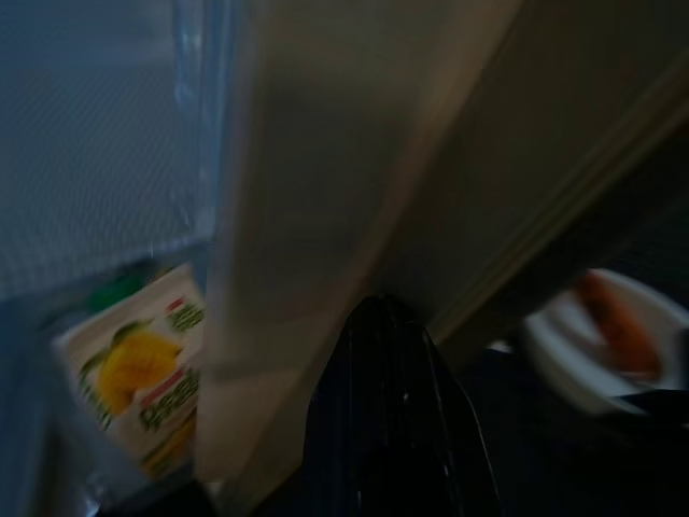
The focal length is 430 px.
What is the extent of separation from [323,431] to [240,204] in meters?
0.045

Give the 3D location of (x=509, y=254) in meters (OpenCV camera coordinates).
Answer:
(0.030, -0.001, 0.078)

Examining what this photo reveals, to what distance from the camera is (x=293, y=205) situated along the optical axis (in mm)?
86

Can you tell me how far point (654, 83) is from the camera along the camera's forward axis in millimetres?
63

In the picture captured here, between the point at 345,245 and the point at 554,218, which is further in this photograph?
the point at 345,245

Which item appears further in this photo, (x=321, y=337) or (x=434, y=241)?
(x=321, y=337)

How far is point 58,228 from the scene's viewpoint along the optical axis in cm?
30.6

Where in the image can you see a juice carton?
(146, 377)

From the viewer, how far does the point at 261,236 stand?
90mm

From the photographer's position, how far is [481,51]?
70 millimetres

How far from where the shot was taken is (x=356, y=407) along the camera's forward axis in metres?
0.071

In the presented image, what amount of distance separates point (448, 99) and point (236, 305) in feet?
0.219

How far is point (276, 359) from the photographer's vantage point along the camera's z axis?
0.407ft

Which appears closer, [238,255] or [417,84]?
[417,84]

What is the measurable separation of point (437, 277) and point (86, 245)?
1.007ft

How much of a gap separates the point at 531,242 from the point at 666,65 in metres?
0.032

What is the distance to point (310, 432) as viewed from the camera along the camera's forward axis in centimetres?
7.6

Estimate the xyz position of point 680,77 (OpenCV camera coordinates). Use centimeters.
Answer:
(4.9, -2.6, 6.1)
